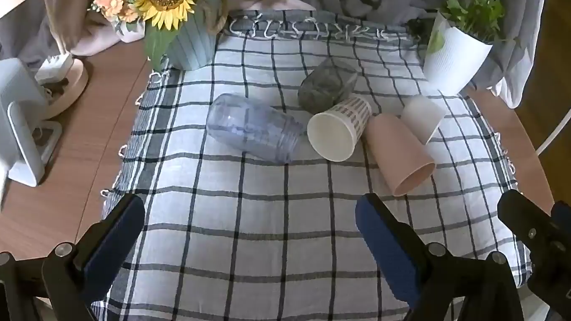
Could you tell me the width of the patterned paper cup at pixel x=335, y=130? (in mm) Use a full sentence. The span of the patterned paper cup at pixel x=335, y=130 from edge to edge is 62 millimeters.
From this vantage point, how far off is the checked cloth? (in mm) Use a full sentence. The checked cloth lies at roughly 275 millimeters from the camera.
Tell me how far into the scene the tan cup at pixel x=405, y=162 sits, measured from the camera. (in mm) Use a full sentence. The tan cup at pixel x=405, y=162 lies at roughly 280 millimeters from the camera.
